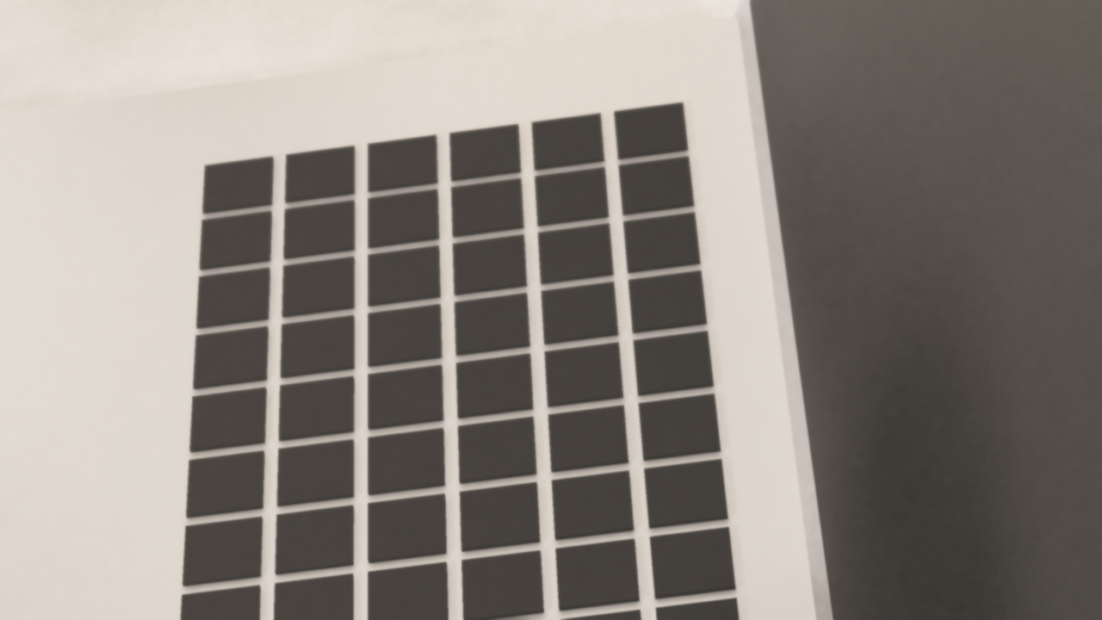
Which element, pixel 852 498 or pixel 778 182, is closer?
pixel 852 498

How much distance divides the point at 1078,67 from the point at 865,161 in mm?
114

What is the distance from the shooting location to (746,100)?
2.524 ft

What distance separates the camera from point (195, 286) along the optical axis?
0.75 metres

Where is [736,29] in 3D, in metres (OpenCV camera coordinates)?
(0.043, -0.065, 0.788)

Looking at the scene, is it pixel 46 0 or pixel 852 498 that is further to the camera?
pixel 46 0

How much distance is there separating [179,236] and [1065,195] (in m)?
0.27

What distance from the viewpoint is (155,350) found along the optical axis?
2.413 ft

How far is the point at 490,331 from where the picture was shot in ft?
2.38

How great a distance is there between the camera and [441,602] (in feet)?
2.19

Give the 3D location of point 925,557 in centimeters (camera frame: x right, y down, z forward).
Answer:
(6.6, 4.4, 59.5)

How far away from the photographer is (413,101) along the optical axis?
0.79 m

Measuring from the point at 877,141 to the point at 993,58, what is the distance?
0.211 ft

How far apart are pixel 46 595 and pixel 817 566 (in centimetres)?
15.7

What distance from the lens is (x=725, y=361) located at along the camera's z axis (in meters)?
0.71

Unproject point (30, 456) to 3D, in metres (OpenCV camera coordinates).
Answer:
(-0.110, 0.031, 0.717)

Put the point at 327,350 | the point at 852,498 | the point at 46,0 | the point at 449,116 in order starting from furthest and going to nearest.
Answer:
the point at 46,0 > the point at 449,116 > the point at 327,350 > the point at 852,498

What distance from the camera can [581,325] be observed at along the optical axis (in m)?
0.72

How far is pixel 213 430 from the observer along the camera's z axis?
0.71m

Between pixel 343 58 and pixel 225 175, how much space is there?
0.06m

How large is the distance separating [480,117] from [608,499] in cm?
12.9

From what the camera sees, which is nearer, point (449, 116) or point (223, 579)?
point (223, 579)

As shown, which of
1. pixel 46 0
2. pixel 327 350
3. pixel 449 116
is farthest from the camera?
pixel 46 0
